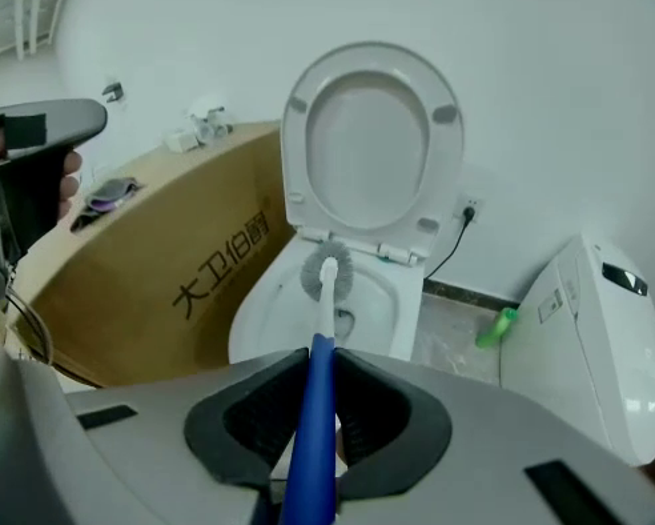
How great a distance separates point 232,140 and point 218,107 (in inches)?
13.07

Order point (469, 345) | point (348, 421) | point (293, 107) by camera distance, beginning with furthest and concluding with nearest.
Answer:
point (469, 345) > point (293, 107) > point (348, 421)

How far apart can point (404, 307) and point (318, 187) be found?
1.029 feet

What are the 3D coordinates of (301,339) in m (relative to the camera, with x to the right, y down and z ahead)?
(-0.067, 0.198, 0.497)

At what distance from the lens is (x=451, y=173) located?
11.49 inches

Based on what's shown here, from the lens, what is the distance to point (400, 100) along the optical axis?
0.26 meters

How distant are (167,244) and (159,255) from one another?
24 millimetres

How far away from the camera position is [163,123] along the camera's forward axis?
2.241 feet

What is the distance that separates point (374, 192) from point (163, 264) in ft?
1.42

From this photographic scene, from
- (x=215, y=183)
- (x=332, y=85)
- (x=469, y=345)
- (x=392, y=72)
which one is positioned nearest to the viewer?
(x=392, y=72)

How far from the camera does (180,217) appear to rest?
12.61 inches

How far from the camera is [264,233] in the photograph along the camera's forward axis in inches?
22.55

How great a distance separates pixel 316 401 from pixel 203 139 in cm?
68.4

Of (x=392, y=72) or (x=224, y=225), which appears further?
(x=224, y=225)

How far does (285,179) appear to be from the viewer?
1.404 ft

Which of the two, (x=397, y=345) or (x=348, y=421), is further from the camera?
(x=397, y=345)

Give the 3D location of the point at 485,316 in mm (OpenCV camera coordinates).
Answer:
(712, 251, 756)

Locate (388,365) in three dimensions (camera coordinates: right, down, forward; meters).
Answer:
(0.028, 0.048, 0.085)

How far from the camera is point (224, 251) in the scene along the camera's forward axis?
450 millimetres

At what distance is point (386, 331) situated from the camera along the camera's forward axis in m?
0.44

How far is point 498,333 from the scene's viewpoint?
0.58 metres

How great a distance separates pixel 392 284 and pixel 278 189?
42.6 cm

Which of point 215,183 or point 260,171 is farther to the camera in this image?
point 260,171
